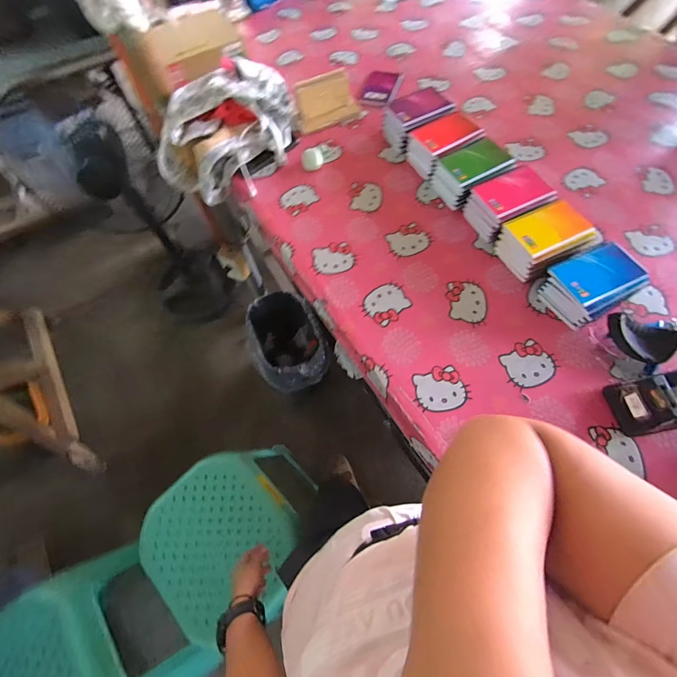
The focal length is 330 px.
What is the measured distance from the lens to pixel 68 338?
1.70 meters

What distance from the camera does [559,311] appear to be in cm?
56.0

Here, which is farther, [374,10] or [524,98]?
[374,10]

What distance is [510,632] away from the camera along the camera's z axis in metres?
0.11

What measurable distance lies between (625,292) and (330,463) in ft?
3.50

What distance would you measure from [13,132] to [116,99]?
0.56 metres

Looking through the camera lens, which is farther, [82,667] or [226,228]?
[226,228]

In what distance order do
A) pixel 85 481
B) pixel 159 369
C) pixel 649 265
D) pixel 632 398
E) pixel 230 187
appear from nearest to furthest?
pixel 632 398
pixel 649 265
pixel 230 187
pixel 85 481
pixel 159 369

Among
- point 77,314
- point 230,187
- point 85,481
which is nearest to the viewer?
point 230,187

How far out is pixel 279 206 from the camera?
71.3cm

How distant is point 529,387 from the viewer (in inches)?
20.42

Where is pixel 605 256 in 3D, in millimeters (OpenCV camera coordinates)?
(442, -136, 536)

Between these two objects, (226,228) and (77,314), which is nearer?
(226,228)

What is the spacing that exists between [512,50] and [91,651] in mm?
1715

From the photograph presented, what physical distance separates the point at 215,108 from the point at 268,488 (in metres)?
0.82

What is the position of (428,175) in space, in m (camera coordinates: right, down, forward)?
(0.194, -0.350, 0.707)

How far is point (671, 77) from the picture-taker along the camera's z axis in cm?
82.4

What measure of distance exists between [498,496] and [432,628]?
0.245ft

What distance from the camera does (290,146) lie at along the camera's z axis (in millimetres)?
772

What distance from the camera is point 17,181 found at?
170.7 cm

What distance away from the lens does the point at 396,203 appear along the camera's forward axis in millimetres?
693

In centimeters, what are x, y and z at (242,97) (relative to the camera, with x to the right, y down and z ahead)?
(-19.1, -48.1, 67.1)

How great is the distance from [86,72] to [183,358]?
1234 millimetres
